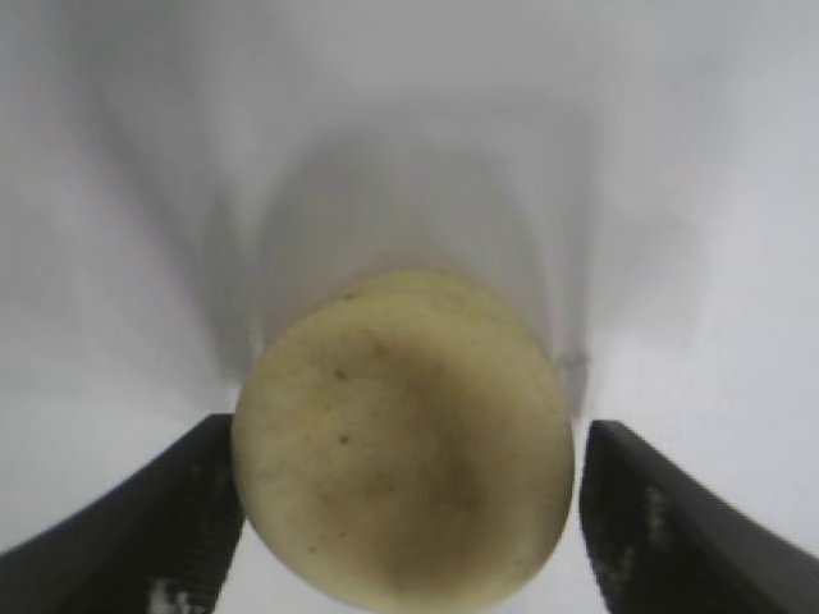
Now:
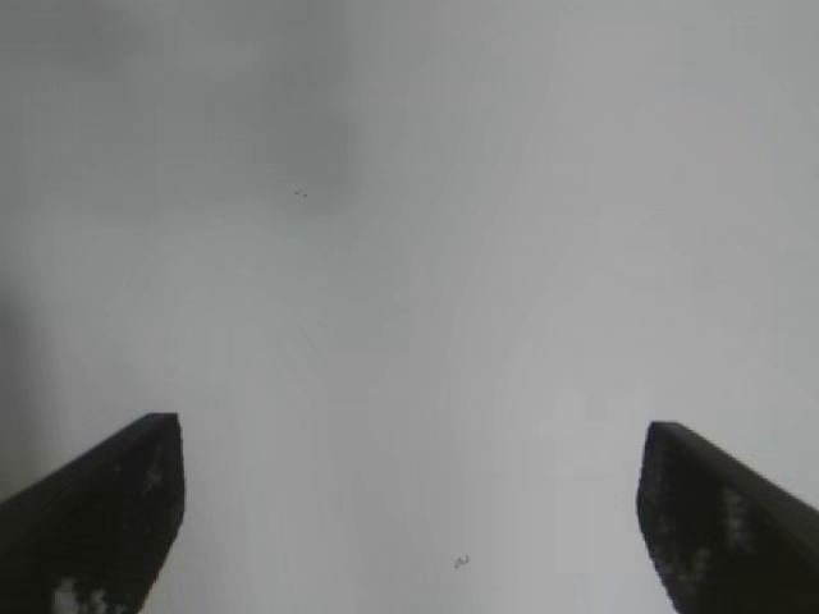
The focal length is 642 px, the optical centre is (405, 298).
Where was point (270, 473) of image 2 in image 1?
[68, 132]
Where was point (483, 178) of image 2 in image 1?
out of view
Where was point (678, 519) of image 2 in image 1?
on the gripper
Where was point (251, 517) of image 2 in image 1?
[40, 236]
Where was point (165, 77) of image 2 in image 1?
out of view
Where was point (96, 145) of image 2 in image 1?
out of view
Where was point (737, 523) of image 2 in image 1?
on the gripper
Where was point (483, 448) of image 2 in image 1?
[614, 87]
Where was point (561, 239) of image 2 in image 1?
out of view
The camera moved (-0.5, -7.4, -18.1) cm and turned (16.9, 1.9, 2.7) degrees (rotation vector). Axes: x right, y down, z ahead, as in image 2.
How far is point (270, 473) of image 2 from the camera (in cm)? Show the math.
Same point in image 1: (68, 132)
Lens distortion: small
With the camera's turn undone = (68, 132) rotated by (-16.9, -1.9, -2.7) degrees = (47, 340)
Disparity in x = 47 - 270 = -223 px
Pixels from centre = 47 - 405 = -358 px
Depth = (focal length * move right - pixels from centre * move ahead) / disparity = (642 * (-0.5) - (-358) * (-18.1)) / (-223) = (-321 - 6479.8) / (-223) = -6800.8 / (-223) = 30.5 cm
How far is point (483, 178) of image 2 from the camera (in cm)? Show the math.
Same point in image 1: out of view, so can't triangulate
Depth ~ 29.2 cm
